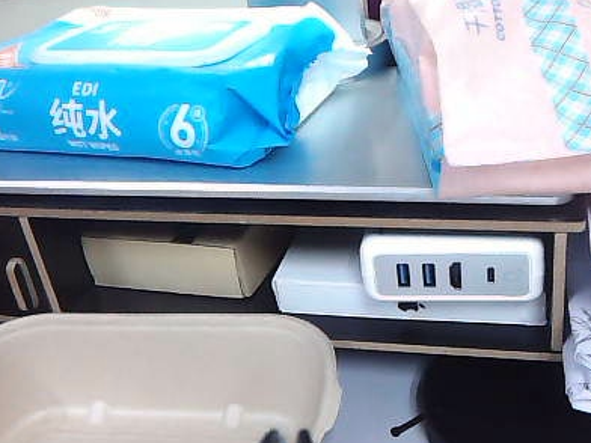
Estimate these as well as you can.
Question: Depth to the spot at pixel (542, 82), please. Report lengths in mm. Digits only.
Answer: 248

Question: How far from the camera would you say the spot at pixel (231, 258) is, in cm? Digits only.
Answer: 35

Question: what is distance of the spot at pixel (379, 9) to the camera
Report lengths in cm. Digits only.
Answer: 45

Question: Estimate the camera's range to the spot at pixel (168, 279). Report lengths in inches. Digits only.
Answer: 15

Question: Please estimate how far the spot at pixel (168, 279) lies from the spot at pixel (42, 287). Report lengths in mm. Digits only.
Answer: 60

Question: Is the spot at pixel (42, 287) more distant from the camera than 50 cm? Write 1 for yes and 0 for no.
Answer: 0

